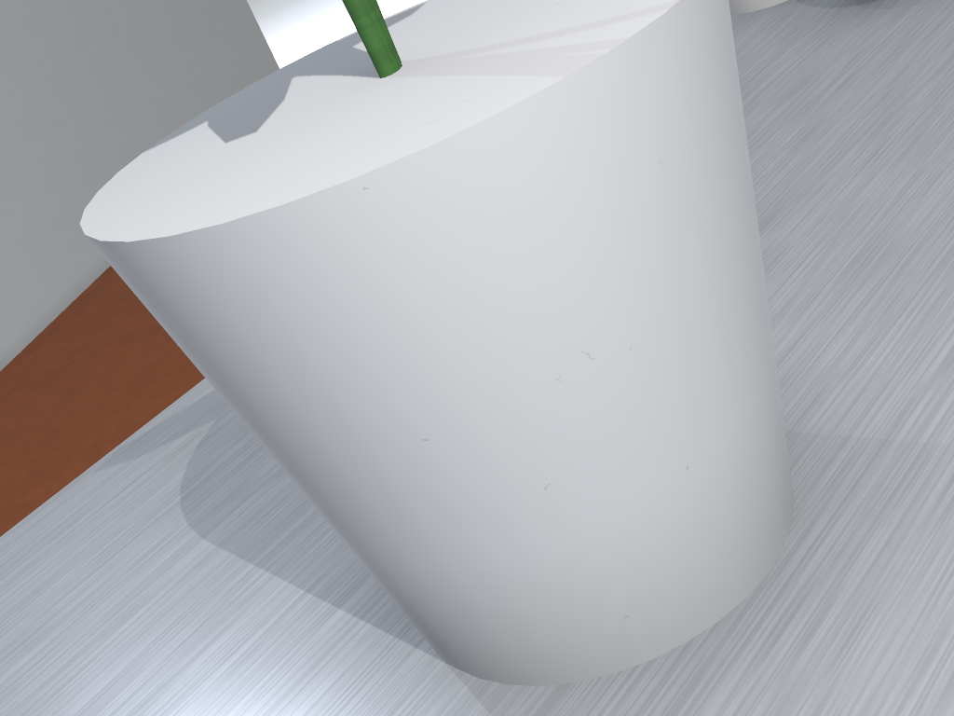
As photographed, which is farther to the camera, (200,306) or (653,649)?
(653,649)

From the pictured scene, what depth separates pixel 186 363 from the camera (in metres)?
3.07

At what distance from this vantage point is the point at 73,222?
4.15 metres

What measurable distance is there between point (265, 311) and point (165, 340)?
3.21 m

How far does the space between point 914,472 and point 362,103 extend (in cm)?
14.3

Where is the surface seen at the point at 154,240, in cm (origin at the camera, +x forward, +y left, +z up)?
(19.7, 5.3, 1.9)

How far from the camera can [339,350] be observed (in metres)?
0.20

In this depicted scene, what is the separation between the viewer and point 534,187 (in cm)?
18.6

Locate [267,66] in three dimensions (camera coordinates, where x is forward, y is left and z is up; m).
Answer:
(5.679, 0.983, 1.368)

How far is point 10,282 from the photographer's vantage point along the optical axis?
12.487 feet

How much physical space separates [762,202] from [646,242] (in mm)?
231

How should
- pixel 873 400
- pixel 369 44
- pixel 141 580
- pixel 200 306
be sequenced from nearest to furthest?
pixel 200 306 < pixel 369 44 < pixel 873 400 < pixel 141 580

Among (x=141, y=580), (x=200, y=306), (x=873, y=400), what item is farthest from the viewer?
(x=141, y=580)

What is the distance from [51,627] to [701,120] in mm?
254

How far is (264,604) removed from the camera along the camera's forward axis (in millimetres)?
322

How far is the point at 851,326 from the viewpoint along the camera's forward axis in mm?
326

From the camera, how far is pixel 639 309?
0.21m

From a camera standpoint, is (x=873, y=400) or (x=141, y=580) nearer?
(x=873, y=400)

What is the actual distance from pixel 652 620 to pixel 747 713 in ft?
0.09

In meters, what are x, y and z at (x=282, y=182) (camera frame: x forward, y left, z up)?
(0.195, 0.031, 0.028)

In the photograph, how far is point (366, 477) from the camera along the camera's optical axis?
0.22m

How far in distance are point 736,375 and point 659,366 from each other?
0.02 metres

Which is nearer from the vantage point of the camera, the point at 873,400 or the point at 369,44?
the point at 369,44
